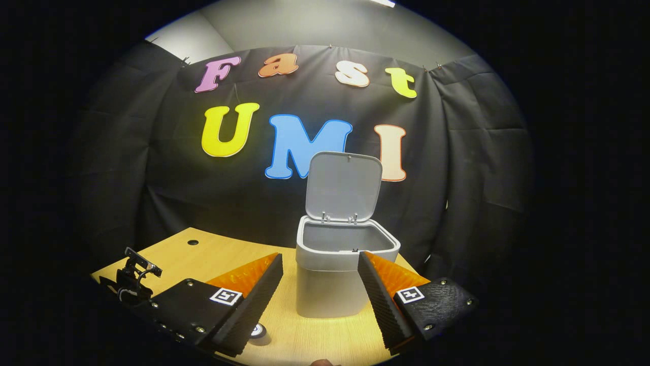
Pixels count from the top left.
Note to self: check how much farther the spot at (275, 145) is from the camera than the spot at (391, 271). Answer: 53.1 cm
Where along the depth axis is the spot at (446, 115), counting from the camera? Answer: 65.6 cm
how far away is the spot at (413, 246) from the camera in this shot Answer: 74.3 cm
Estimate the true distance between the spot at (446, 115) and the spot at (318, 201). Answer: 95.3 cm
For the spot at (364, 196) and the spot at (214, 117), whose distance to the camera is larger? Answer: the spot at (214, 117)
